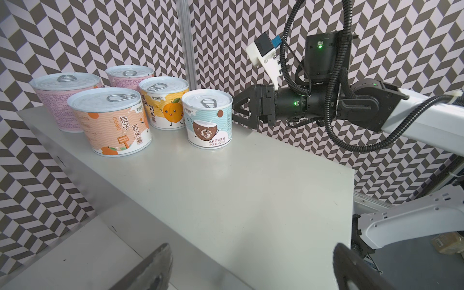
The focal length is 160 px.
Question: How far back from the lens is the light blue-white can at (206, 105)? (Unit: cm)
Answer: 23.0 centimetres.

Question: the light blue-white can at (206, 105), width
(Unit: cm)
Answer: 6.9 centimetres.

